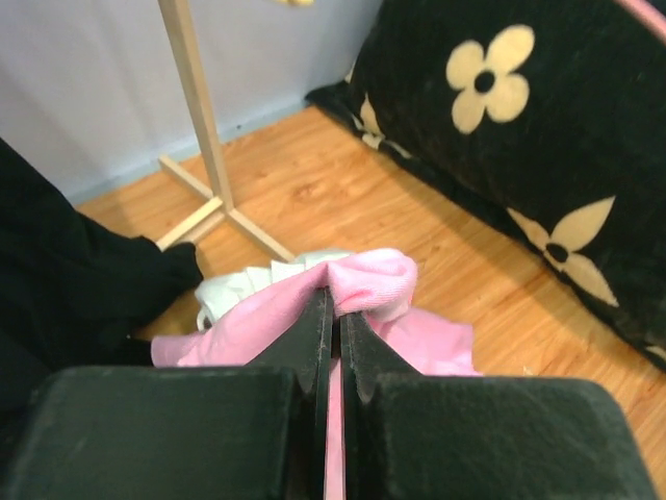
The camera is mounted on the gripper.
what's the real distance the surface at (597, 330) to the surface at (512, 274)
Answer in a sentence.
The actual distance between the surface at (597, 330) and the surface at (512, 274) is close to 12.5 centimetres.

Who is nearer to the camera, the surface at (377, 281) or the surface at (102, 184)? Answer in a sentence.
Between the surface at (102, 184) and the surface at (377, 281), the nearer to the camera turns out to be the surface at (377, 281).

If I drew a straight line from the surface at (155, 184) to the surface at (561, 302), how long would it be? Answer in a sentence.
The surface at (561, 302) lies at a distance from the surface at (155, 184) of about 58.9 centimetres.

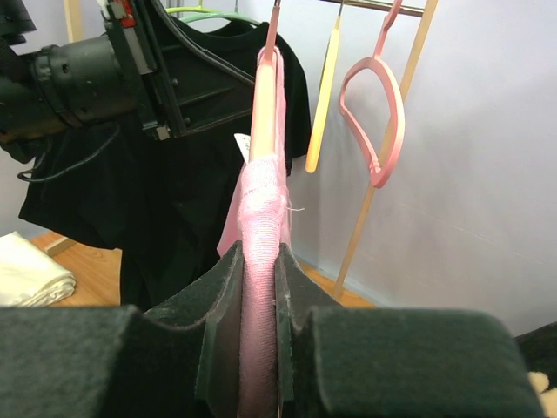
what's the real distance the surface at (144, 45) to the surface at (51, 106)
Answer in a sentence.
The actual distance between the surface at (144, 45) and the surface at (51, 106) is close to 7.9 centimetres.

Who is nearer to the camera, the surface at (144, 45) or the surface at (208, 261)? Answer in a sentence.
Between the surface at (208, 261) and the surface at (144, 45), the nearer to the camera turns out to be the surface at (144, 45).

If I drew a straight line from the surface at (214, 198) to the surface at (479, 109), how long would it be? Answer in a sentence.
The surface at (479, 109) lies at a distance from the surface at (214, 198) of about 46.6 centimetres.

